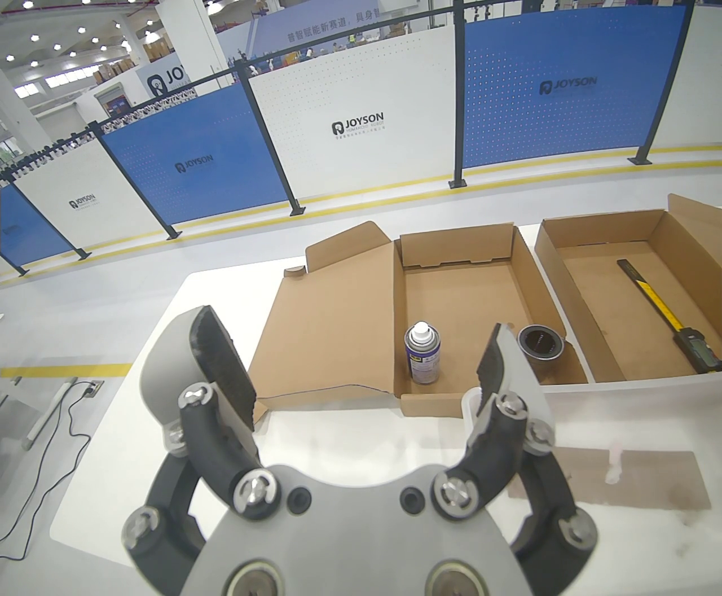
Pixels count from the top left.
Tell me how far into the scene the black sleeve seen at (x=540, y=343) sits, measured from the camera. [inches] 13.1 in
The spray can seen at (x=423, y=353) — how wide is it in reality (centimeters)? 4.3 cm
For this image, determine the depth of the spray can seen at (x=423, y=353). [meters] 0.324 m
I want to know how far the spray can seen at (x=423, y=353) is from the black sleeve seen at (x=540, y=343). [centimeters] 15.0 cm
